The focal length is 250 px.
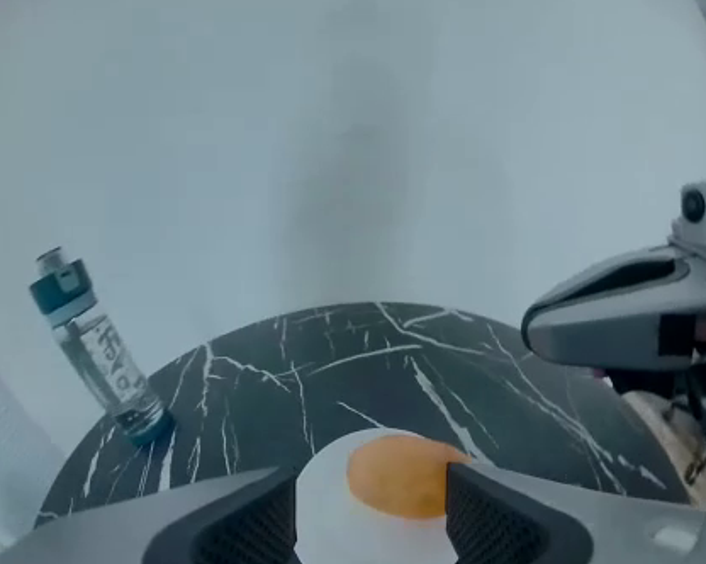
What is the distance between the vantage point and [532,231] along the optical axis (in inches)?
22.33

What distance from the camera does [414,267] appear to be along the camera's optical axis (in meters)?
0.595

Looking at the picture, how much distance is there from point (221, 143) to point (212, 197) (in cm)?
11.7

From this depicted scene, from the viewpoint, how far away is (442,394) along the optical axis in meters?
0.272

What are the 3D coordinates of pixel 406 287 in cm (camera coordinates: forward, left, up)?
(60.4, -12.7, -1.2)

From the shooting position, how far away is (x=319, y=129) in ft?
1.682

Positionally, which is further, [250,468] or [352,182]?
[352,182]

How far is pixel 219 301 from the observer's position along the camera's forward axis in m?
0.618

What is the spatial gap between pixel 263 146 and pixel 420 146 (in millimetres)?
323

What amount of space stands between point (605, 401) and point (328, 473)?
1.083 feet

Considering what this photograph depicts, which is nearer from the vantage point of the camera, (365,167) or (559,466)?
(559,466)

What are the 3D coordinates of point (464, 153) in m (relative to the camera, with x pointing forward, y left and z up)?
(0.523, -0.235, 0.290)

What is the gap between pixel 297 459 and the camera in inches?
8.57

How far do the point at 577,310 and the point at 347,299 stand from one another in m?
0.539

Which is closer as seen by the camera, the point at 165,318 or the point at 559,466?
the point at 559,466

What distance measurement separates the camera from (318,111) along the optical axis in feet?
1.639

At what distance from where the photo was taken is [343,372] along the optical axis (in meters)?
0.339
